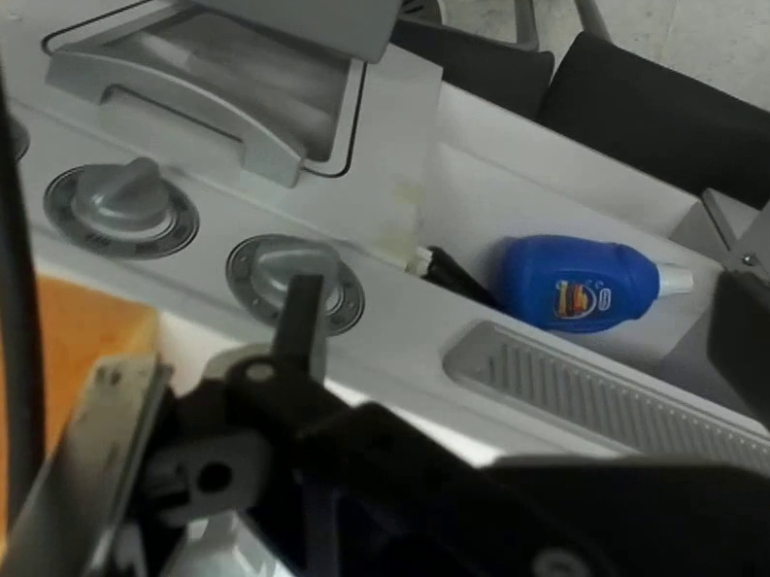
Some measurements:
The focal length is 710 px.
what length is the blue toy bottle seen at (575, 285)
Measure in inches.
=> 4.6 in.
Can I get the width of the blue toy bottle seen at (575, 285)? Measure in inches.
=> 2.6 in.
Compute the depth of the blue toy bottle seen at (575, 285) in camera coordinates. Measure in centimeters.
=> 48.1 cm.
